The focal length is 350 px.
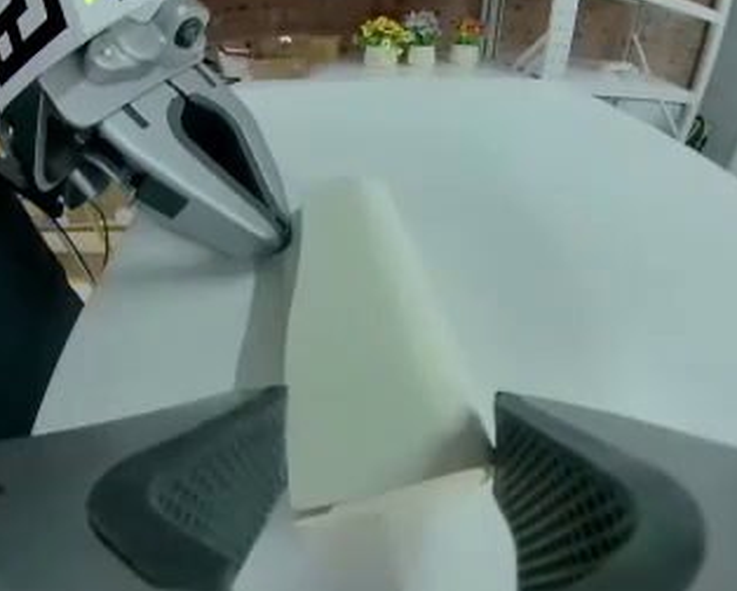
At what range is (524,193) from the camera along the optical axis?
0.263 m

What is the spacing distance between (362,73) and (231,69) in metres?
0.509

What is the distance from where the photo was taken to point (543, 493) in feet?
0.299

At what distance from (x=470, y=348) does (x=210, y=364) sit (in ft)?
0.404

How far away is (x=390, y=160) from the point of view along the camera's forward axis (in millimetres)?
301

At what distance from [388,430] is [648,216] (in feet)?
0.896

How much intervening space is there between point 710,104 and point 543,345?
9.705 feet

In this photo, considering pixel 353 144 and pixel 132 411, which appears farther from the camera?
pixel 353 144

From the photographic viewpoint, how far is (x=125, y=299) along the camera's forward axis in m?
0.189

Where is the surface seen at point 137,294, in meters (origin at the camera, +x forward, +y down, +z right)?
(0.192, 0.004, -0.136)

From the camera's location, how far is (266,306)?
0.188 meters

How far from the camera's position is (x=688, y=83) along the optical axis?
5.679ft

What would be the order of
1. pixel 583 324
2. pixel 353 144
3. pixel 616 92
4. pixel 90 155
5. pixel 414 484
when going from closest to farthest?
1. pixel 414 484
2. pixel 90 155
3. pixel 583 324
4. pixel 353 144
5. pixel 616 92

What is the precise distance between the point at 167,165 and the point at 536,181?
275 millimetres

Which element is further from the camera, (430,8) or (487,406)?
(430,8)

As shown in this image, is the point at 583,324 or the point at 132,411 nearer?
the point at 132,411

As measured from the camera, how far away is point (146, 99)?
0.428ft

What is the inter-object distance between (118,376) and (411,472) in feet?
0.468

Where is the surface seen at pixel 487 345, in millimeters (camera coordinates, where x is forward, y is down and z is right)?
(168, 25, 57)

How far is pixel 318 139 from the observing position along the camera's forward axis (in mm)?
334

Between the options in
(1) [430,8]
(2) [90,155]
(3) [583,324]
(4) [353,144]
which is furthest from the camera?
(1) [430,8]

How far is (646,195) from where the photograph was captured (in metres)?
0.257

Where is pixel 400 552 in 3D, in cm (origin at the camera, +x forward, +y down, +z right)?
(12.9, 10.2, 1.1)
